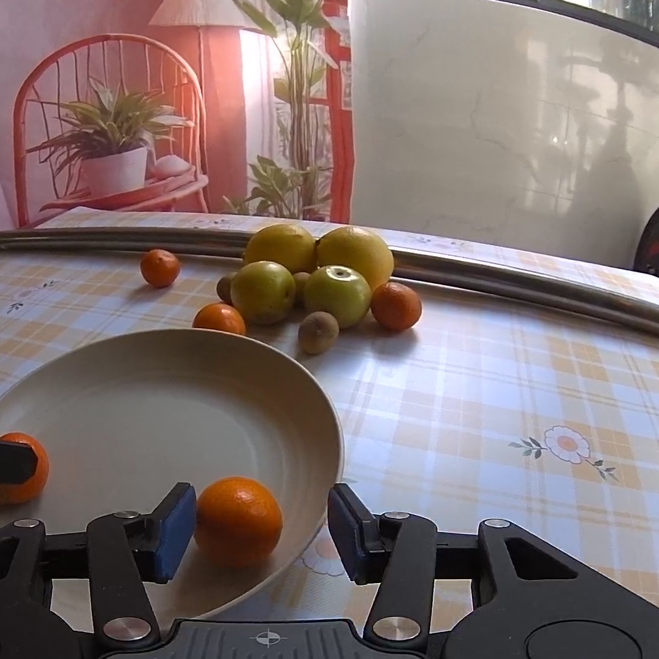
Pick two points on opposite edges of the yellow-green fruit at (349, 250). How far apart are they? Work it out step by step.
Real size ≈ 6.1 cm
Edge pixels: (321, 237), (392, 270)
Size in pixels = √((392 - 321)² + (270 - 237)²) = 78 px
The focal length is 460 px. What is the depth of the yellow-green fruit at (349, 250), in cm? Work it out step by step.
Distance = focal length × real size / size in pixels = 460 × 6.1 / 78 = 36.0 cm
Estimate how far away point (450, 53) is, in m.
1.000
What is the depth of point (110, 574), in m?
0.072
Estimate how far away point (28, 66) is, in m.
0.575
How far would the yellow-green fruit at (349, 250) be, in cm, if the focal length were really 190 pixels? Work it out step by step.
Distance = focal length × real size / size in pixels = 190 × 6.1 / 78 = 14.9 cm
